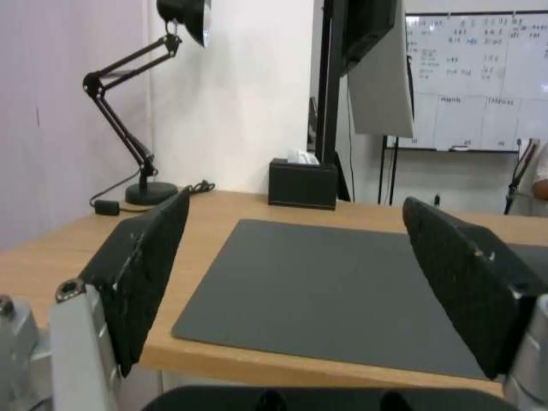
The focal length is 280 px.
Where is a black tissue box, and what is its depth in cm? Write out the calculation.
Position in the image: (307, 186)
Opposite edges: (268, 181), (337, 186)
Size in the image = √((337 - 268)² + (186 - 181)²) = 69 px
Real size ≈ 20.2 cm
Depth = focal length · real size / size in the image = 280 · 20.2 / 69 = 82.0 cm
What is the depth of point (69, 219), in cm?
102.2
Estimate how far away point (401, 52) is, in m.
1.648
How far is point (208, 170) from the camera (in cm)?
98.2
